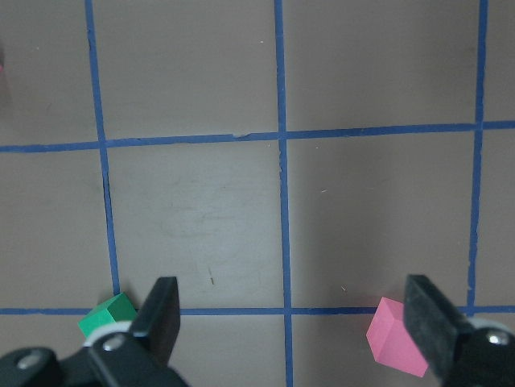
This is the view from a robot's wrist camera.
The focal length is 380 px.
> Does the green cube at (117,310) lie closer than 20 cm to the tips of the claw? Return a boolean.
False
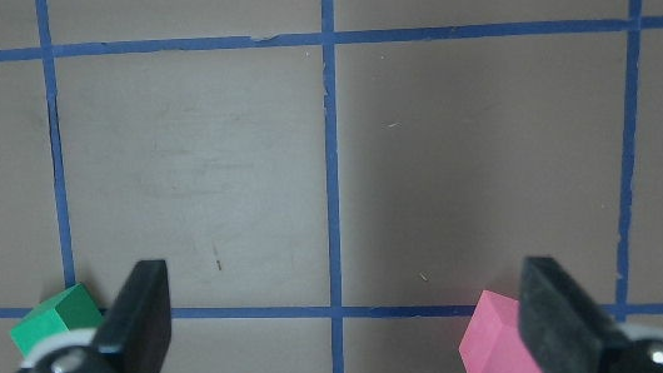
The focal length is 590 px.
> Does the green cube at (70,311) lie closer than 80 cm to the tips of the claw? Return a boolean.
True
